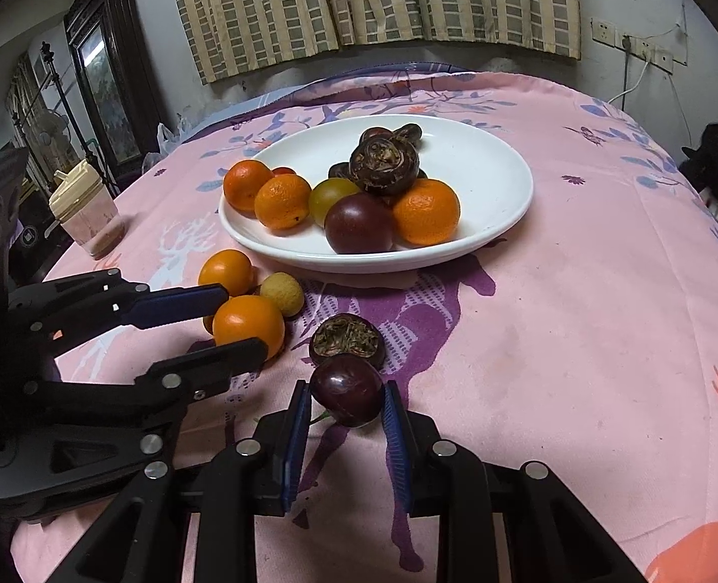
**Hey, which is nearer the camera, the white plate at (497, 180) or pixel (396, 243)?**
Pixel (396, 243).

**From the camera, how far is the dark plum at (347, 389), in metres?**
0.107 metres.

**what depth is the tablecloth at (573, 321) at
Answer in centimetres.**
14.4 centimetres.

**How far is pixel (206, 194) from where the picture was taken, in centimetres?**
33.1 centimetres.

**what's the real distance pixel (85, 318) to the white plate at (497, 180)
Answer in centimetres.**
29.3 centimetres.

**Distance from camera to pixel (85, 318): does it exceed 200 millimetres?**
No.

